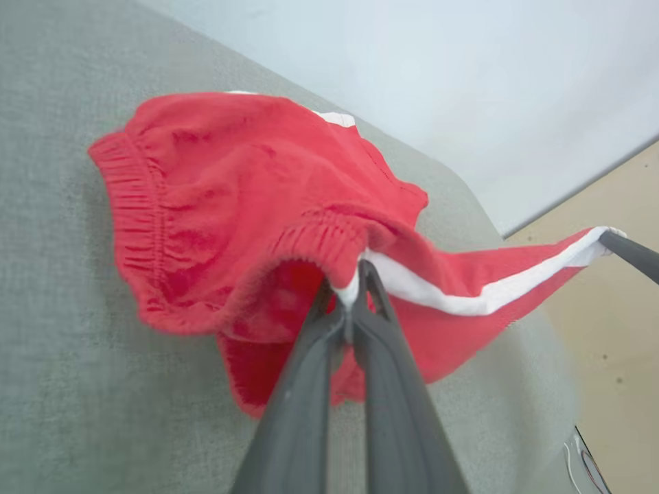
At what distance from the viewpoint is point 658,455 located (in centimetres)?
78.9

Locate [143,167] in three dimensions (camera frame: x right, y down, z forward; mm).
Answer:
(-90, -38, 164)

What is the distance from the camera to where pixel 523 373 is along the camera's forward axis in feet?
1.269

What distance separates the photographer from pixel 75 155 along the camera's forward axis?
0.575ft

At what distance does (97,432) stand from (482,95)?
0.828 m

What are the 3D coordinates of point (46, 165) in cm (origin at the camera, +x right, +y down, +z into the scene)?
(-13.7, -4.0, 16.3)

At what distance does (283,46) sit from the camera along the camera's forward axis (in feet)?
1.755

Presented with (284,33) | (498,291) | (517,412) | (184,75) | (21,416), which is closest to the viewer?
(21,416)

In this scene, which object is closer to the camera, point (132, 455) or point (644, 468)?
point (132, 455)

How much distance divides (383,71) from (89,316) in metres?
0.626

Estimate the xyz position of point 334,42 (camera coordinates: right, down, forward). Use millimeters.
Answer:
(9, -336, 552)

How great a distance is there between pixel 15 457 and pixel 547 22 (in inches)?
34.39

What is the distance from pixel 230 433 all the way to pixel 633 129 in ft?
4.232

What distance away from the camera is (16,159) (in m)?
0.155

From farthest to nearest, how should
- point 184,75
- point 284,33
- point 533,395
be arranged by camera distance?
point 284,33
point 533,395
point 184,75

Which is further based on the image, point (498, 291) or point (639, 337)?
point (639, 337)

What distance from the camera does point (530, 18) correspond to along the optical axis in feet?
1.950

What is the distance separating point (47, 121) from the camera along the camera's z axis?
0.176 m

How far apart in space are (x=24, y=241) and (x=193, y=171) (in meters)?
0.082

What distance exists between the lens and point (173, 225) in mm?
159

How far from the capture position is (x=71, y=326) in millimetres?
134

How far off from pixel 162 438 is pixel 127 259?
78mm

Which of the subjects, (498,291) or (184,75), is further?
(184,75)
